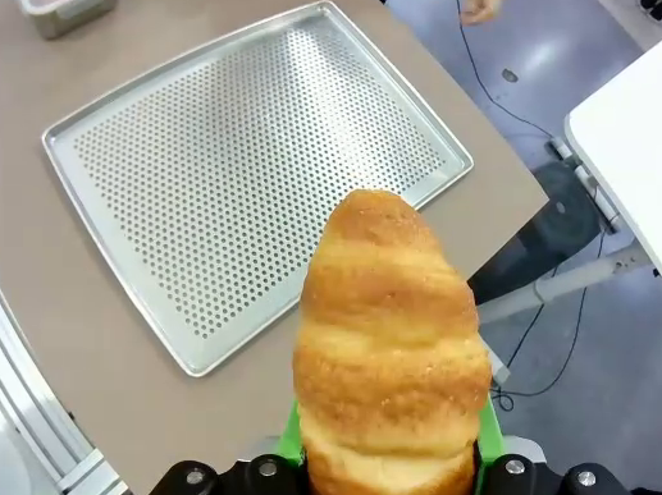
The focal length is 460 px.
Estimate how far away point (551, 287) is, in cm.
104.5
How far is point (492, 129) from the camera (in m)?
0.602
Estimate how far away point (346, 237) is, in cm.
11.0
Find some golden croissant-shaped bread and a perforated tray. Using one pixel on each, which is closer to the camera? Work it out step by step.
Golden croissant-shaped bread: at (392, 366), depth ≈ 10.0 cm
Perforated tray: at (206, 172), depth ≈ 43.6 cm
Depths: 10.0 < 43.6
Closer: golden croissant-shaped bread
